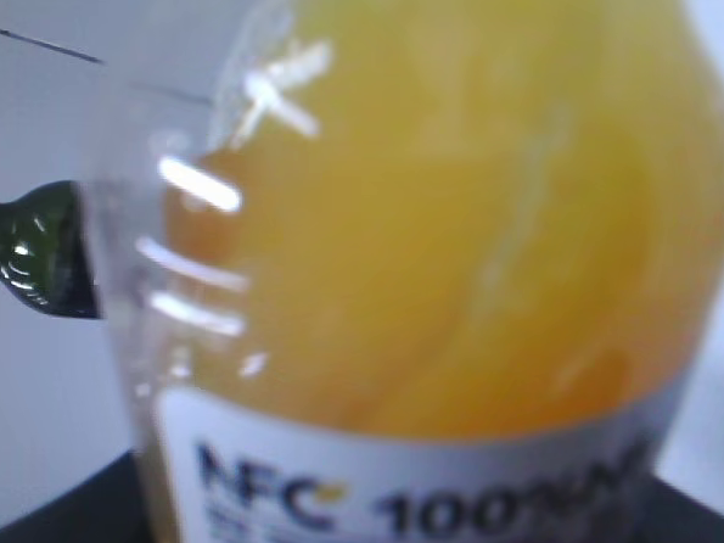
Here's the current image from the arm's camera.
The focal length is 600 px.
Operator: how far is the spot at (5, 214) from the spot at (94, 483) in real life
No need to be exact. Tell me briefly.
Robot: Around 0.21 m.
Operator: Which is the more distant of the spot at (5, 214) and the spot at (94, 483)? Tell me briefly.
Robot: The spot at (5, 214) is further.
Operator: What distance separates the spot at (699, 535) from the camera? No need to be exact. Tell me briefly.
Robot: The spot at (699, 535) sits about 0.07 m away.
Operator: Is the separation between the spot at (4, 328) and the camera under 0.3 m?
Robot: no
